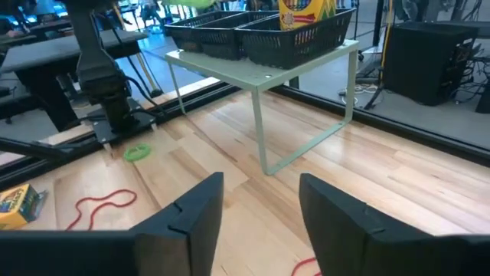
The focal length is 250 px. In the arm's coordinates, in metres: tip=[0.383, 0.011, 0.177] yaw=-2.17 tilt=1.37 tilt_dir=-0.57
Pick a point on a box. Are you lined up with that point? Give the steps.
Box: at (293, 19)
Going straight down, the gripper lands: below the picture
Gap right in the picture ≈ 0.070 m
Gap up in the picture ≈ 0.332 m
Picture right, in the arm's axes = (cos(yaw), sin(yaw)) = (cos(-2.17), sin(-2.17)) = (-0.564, -0.826)
Picture up, in the arm's axes = (-sin(yaw), cos(yaw)) = (0.826, -0.564)
Move = gap right · picture right + gap up · picture up = 0.070 · (-0.564, -0.826) + 0.332 · (0.826, -0.564) = (0.235, -0.245) m
Target = tip + move = (0.383, 0.011) + (0.235, -0.245) = (0.618, -0.234) m
Length of the move = √(0.235² + (-0.245)²) = 0.339 m
Lined up (within 0.02 m)? 0.339 ≥ 0.02, so no
